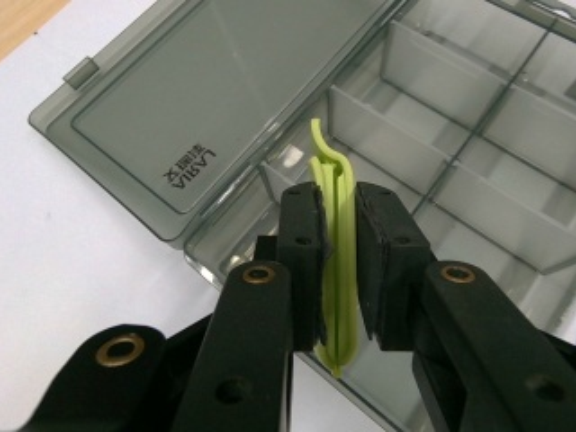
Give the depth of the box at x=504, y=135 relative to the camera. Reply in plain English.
0.191m from the camera.
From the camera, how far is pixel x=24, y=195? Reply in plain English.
Maybe 0.223m.
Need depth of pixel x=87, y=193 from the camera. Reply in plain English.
Roughly 0.220m from the viewpoint.
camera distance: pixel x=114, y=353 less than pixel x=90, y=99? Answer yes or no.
yes
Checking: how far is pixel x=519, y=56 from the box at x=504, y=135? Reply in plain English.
roughly 0.062m
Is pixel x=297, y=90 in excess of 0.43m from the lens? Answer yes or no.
no
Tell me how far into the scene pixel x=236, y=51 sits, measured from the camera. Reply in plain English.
0.235m.
